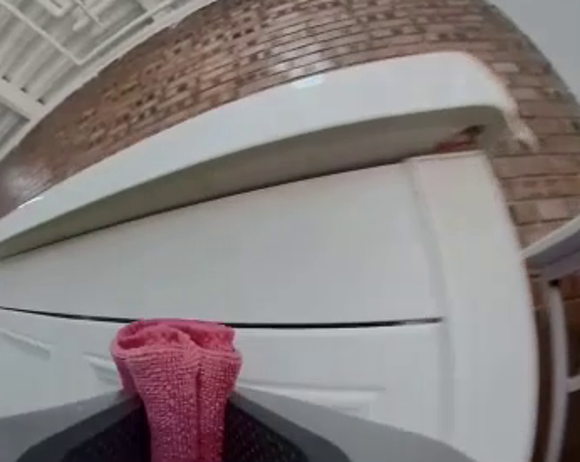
the spot at (103, 238) camera distance: 20.5 centimeters
folded pink knitted cloth position in the image: (178, 405)
